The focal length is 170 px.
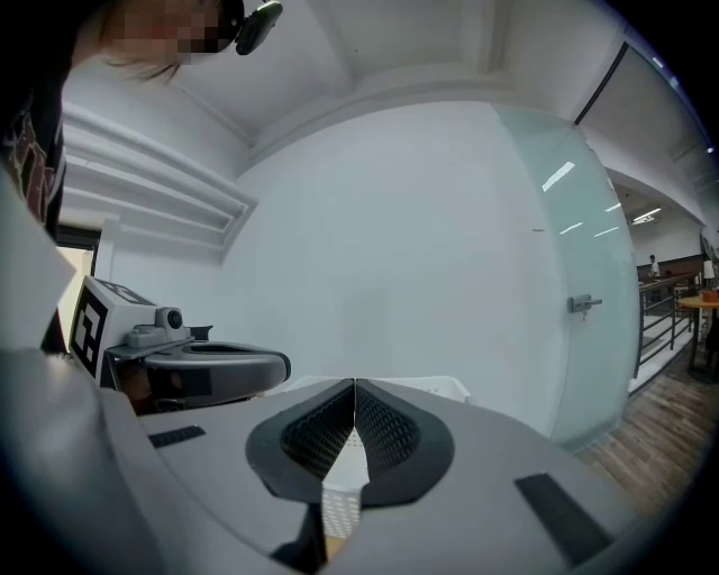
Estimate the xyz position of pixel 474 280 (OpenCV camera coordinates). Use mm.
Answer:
(554, -50, 715)

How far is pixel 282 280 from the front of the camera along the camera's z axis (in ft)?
3.406

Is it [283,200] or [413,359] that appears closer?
[413,359]

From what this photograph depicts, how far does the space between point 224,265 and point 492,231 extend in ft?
6.353

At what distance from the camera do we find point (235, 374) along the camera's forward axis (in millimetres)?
83

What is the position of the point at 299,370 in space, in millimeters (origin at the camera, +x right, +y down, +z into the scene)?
(-369, 500, 979)

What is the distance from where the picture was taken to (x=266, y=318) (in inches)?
42.16

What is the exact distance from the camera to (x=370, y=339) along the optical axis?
855 millimetres

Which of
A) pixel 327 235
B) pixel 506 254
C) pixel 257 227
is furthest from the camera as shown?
pixel 257 227

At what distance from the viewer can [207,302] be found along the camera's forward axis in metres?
1.206

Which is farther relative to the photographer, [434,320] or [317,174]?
[317,174]

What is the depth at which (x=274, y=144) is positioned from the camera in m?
1.221

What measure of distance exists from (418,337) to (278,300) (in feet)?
2.856

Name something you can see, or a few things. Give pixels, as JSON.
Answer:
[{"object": "frosted glass door", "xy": [583, 281]}]

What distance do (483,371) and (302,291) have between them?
1.071m

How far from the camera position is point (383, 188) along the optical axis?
2.817 ft

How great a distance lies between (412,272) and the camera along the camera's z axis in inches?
31.60

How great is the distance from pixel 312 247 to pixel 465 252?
830 mm
